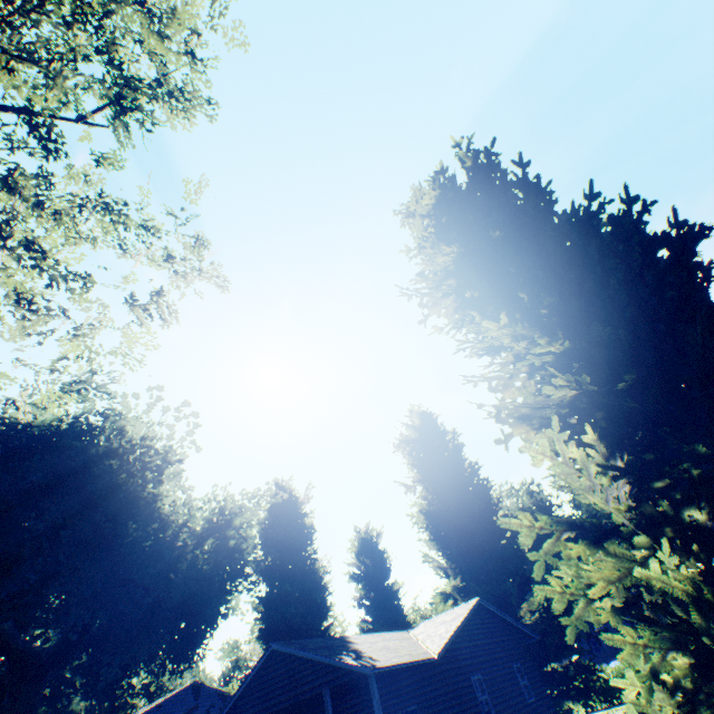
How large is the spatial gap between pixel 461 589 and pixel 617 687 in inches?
489

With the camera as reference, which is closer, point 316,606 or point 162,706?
point 316,606

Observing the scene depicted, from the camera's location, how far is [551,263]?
7.17 metres

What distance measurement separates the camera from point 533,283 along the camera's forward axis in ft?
24.2

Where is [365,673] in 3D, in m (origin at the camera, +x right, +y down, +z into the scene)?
(0.33, 12.31, 13.89)

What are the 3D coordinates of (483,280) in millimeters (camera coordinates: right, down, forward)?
(3140, -1895, 8852)

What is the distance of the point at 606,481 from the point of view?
16.4 feet

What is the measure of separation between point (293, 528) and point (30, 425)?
21.0m

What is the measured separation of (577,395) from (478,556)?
86.7 ft

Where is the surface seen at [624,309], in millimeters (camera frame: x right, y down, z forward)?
(5046, -895, 6742)

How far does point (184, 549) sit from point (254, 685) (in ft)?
47.7

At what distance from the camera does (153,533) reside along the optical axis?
87.6 ft

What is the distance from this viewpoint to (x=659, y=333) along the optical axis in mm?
6504

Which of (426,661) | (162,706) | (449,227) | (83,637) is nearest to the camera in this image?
(449,227)

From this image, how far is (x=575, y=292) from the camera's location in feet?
24.9

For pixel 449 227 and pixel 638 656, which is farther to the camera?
pixel 449 227

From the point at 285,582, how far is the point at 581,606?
26.4m

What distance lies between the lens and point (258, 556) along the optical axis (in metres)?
28.8

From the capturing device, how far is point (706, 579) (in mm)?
4031

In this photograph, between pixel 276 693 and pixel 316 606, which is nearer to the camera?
pixel 276 693

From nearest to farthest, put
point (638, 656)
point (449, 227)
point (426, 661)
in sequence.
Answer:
1. point (638, 656)
2. point (449, 227)
3. point (426, 661)

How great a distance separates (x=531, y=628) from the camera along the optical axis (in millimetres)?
25500

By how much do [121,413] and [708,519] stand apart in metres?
35.7
